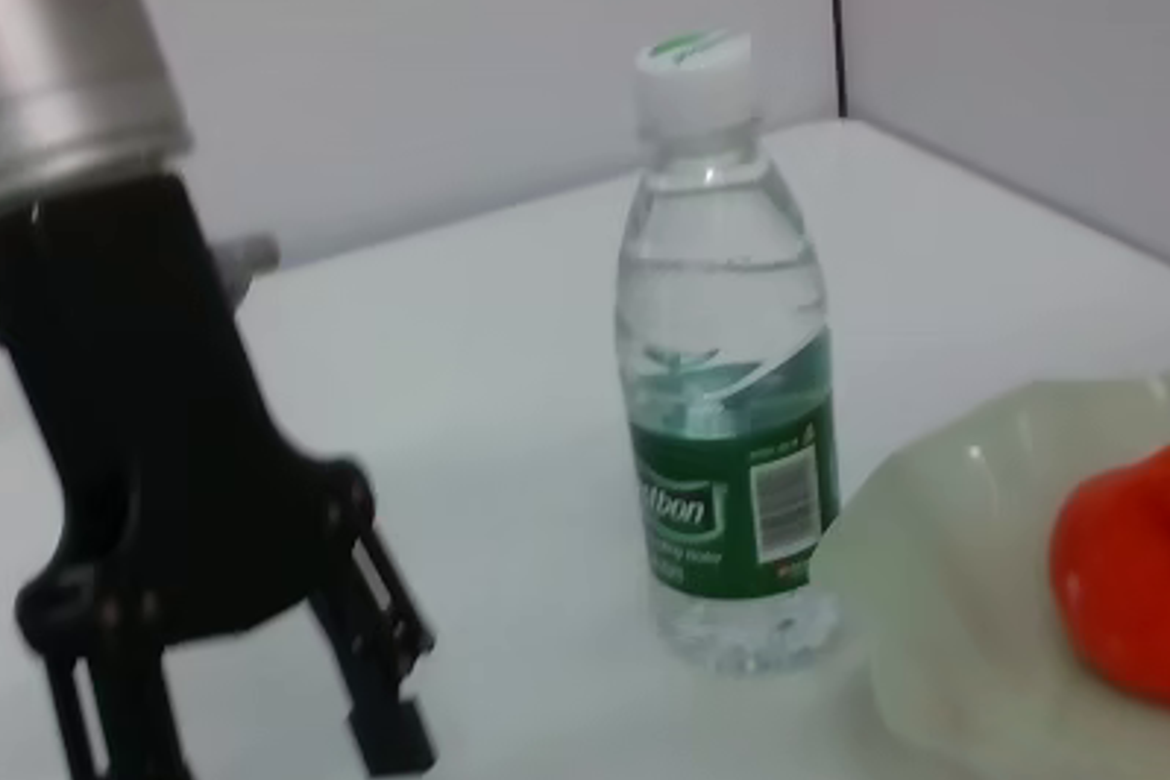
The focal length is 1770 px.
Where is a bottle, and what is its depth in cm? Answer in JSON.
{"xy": [722, 326], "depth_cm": 47.8}
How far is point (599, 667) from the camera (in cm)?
55.2
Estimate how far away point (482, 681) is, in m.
0.553
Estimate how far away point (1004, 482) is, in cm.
53.0
